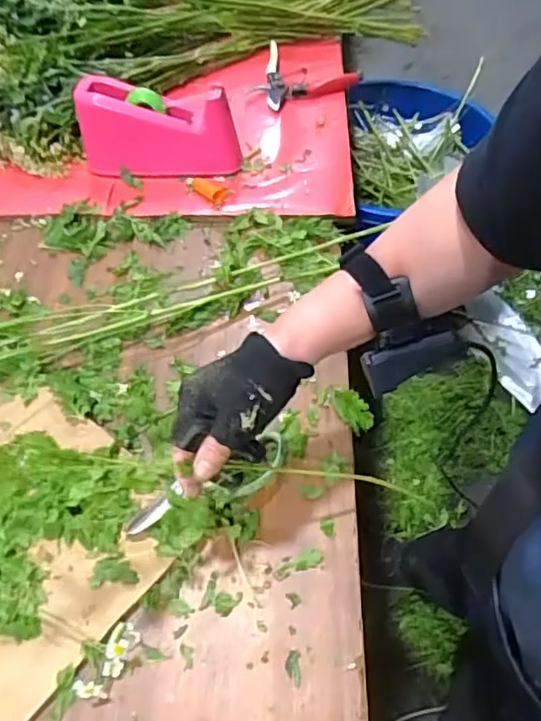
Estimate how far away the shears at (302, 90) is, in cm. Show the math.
Edge pixels: (268, 44), (360, 80)
True size parallel to the image plane: about 16.4 cm
Size in the image = sqrt((360 - 268)^2 + (80 - 44)^2) = 99 px
Focal length: about 580 px
Depth = focal length * true size / size in the image = 580 * 16.4 / 99 = 96.1 cm
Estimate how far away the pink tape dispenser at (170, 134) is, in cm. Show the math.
Edge pixels: (78, 125), (235, 129)
True size parallel to the image plane: about 21.2 cm
Size in the image = sqrt((235 - 78)^2 + (129 - 125)^2) = 157 px
Depth = focal length * true size / size in the image = 580 * 21.2 / 157 = 78.3 cm
